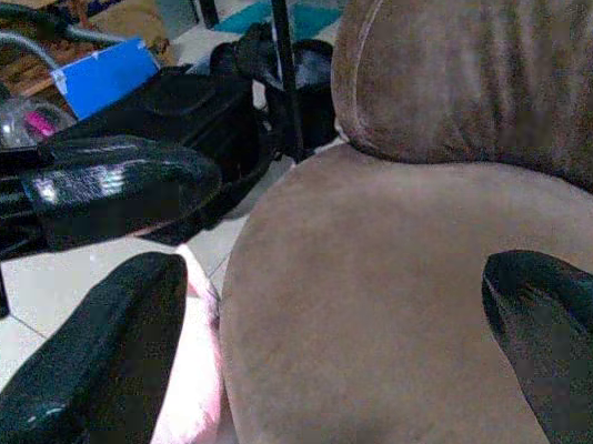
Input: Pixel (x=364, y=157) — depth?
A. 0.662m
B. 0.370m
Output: A. 0.662m
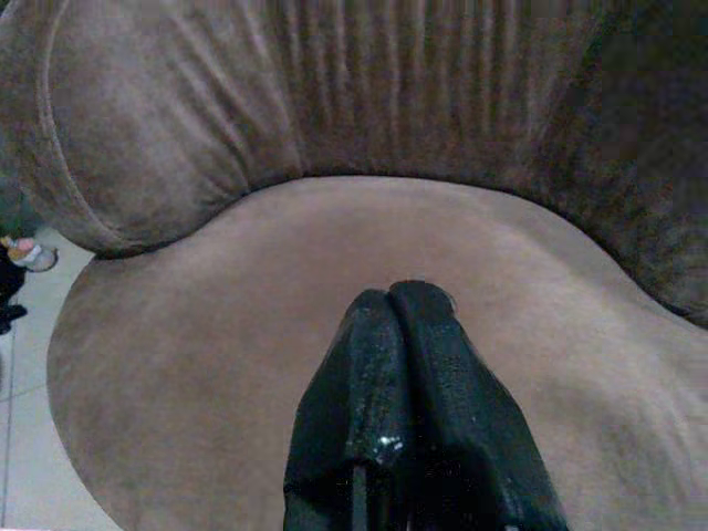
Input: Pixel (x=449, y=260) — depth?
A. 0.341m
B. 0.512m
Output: B. 0.512m
